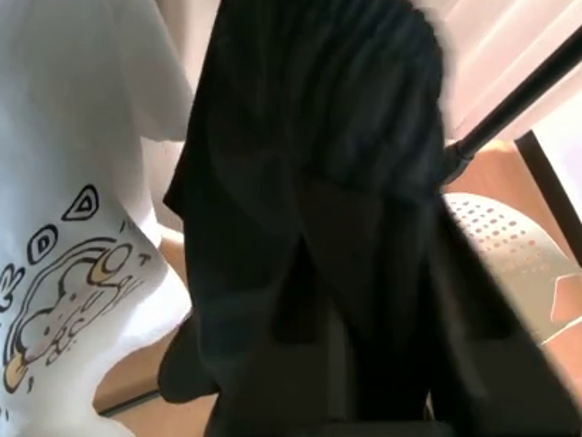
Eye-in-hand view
Range to the spot at pixel (17, 337), in inches? Round it. Just the number.

15

What's the z-distance of the spot at pixel (513, 228) from the camera, in inches? Round it. Just the number.

44

I'd like the distance from the camera to the spot at pixel (180, 427). Report lengths in inches. Round it. Just the number.

43

